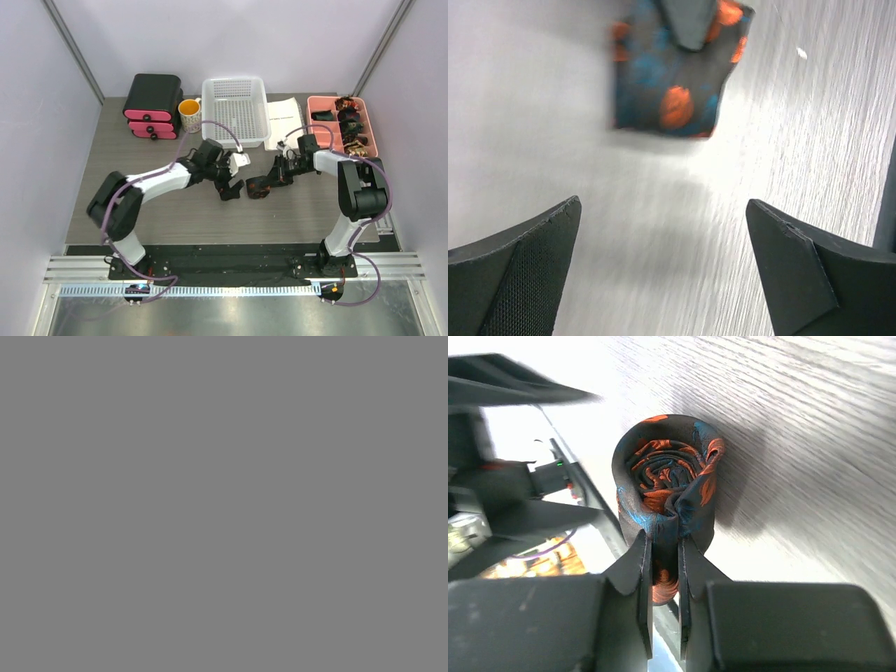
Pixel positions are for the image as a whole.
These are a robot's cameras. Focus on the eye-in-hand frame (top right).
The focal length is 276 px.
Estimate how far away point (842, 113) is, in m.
0.22
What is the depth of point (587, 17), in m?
0.20
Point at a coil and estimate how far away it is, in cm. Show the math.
Location: (673, 77)
Edges: (615, 69), (733, 69)
Span in the image = 733 - 615 = 118 px
Actual span ≈ 6.7 cm
Depth = focal length · actual span / span in the image = 276 · 6.7 / 118 = 15.7 cm
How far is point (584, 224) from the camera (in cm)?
20.1
